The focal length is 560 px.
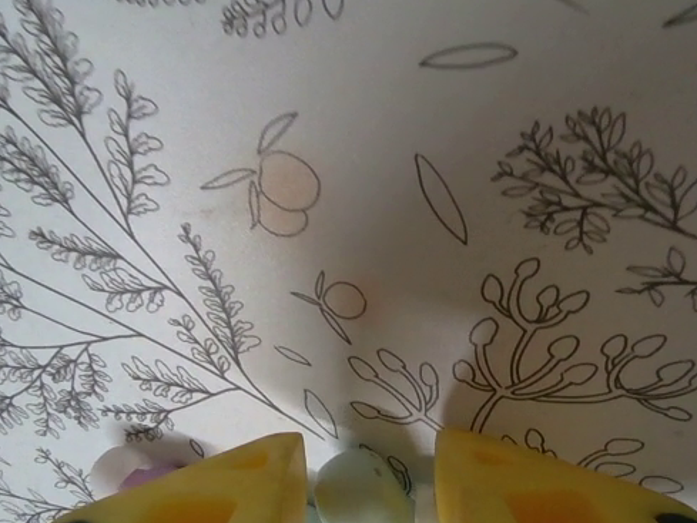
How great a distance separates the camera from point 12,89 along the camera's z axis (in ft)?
0.28

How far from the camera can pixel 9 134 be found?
89 millimetres

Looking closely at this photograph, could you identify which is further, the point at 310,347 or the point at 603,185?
the point at 310,347

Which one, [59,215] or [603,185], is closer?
[603,185]

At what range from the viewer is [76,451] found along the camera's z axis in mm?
129

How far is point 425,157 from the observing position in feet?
0.23

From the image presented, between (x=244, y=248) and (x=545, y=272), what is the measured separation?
0.04m

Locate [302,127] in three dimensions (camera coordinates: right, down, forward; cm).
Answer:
(-0.6, -1.8, 7.4)

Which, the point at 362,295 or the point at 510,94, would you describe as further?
the point at 362,295

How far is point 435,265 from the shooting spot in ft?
0.26

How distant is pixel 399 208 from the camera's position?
3.00 inches

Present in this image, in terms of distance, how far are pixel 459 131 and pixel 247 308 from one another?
46 mm

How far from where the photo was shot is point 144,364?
4.22 inches

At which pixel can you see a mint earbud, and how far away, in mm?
(362, 509), 93 mm

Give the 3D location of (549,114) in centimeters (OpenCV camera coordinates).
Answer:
(2.4, -1.7, 6.5)

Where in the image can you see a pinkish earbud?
(138, 475)

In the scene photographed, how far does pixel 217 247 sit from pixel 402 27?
4.4 centimetres

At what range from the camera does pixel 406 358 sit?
89 mm

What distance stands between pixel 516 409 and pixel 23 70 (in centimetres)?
9.1
